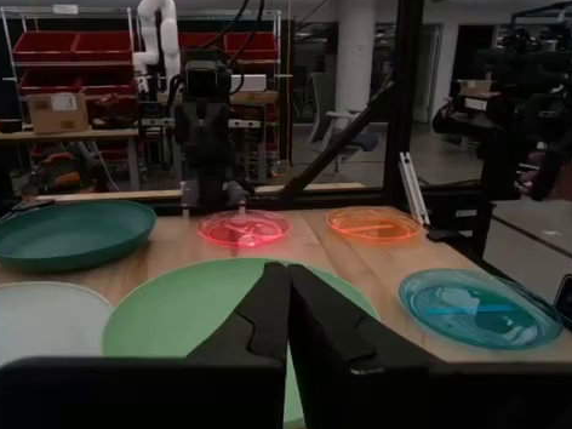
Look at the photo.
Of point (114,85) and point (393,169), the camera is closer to point (393,169).
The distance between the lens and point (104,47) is 3.5 metres.
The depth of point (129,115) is 3.0 metres.
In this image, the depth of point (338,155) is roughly 0.8 metres.
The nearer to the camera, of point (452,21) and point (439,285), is point (439,285).
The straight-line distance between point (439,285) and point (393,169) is 0.4 metres.
